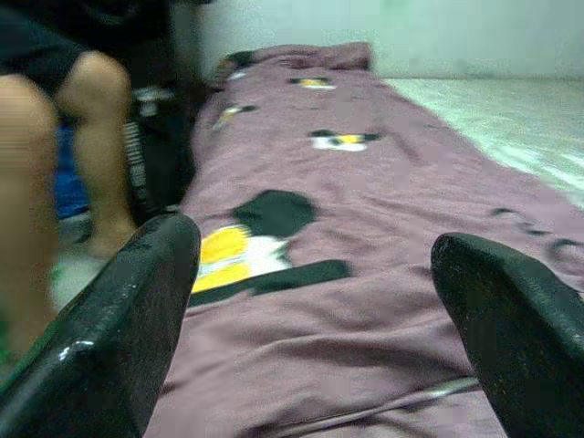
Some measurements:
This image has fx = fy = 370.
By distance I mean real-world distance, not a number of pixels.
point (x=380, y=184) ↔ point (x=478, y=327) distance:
46.8 cm
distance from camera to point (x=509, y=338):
6.9 cm
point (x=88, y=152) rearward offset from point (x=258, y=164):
26.1 cm
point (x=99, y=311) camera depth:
5.9 cm
